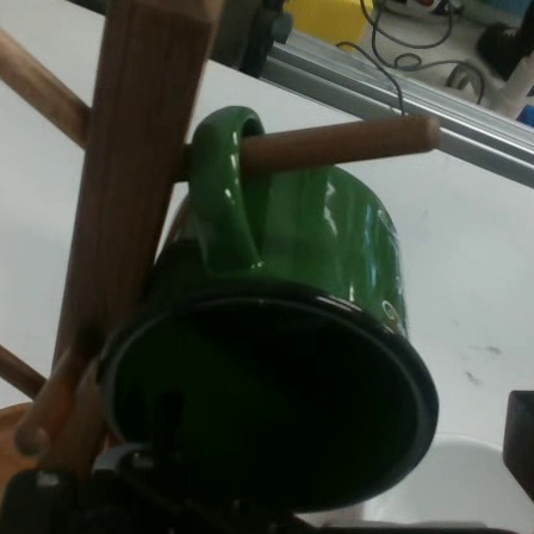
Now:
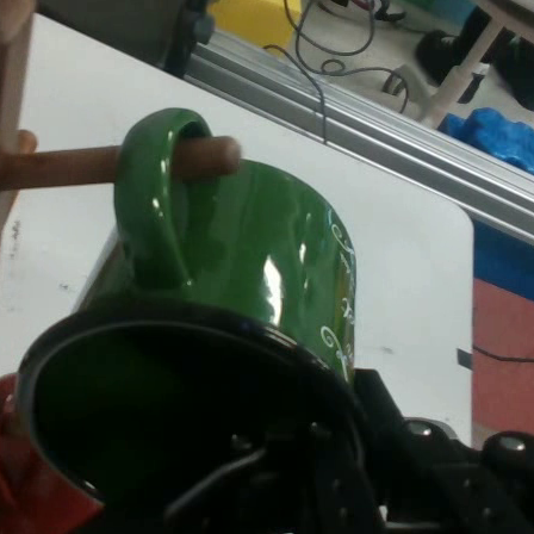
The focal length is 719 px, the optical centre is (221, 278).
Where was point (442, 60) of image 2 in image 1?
[505, 53]
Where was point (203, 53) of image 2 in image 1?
[277, 53]
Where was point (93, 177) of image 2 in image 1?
[282, 161]
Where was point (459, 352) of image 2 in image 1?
out of view
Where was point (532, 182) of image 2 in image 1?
out of view
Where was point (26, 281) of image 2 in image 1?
hidden
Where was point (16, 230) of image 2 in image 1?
hidden
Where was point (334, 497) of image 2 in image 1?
on the gripper
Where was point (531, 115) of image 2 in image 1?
out of view
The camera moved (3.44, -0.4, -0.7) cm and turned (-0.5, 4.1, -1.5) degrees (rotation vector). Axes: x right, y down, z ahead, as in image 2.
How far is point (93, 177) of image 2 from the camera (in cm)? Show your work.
Same point in image 1: (282, 161)
Lens distortion: small
Corrected for the turn = (282, 161) rotated by (0.5, -4.1, 1.5) degrees = (234, 156)
Shift in x = 234 - 93 = 141 px
Pixels from centre = 234 - 221 = 13 px
Depth = (focal length · move right - pixels from centre · move ahead) / shift = (719 · 3.44 - 13 · (-0.7)) / 141 = (2473.36 - (-9.1)) / 141 = 2482.46 / 141 = 17.6 cm
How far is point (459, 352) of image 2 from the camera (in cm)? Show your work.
Same point in image 1: out of view, so can't triangulate
Estimated depth ≈ 61.5 cm
